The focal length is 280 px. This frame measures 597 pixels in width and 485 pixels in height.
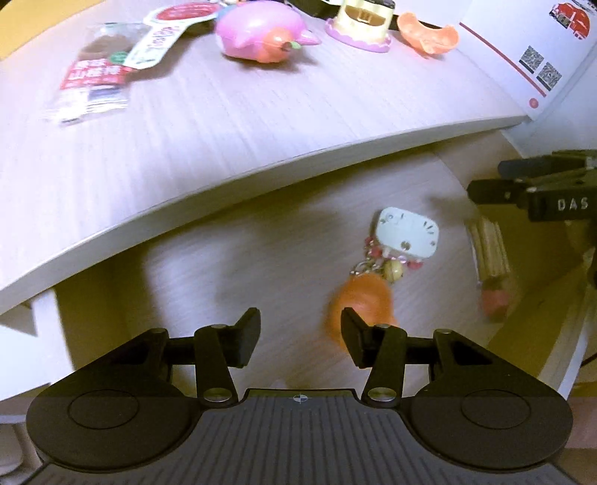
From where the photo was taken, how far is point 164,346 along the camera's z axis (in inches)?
3.22

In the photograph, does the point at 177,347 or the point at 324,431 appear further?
the point at 177,347

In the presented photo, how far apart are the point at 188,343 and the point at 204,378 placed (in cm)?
2.5

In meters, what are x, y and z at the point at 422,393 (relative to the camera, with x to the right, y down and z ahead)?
(0.030, 0.035, 0.057)

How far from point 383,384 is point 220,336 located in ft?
0.195

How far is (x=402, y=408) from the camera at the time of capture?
56 mm

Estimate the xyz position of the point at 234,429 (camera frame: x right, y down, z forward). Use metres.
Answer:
(-0.014, 0.038, 0.049)

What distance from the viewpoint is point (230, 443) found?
4.5cm

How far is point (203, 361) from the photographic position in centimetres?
7.5

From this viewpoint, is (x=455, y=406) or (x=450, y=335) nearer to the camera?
(x=455, y=406)

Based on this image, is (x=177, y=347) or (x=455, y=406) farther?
(x=177, y=347)

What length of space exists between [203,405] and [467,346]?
0.083 m

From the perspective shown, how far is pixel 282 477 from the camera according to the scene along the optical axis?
0.122ft

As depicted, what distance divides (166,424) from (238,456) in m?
0.018

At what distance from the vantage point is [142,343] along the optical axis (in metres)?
0.080

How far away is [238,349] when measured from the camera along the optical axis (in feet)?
0.306

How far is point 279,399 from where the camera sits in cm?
6.0
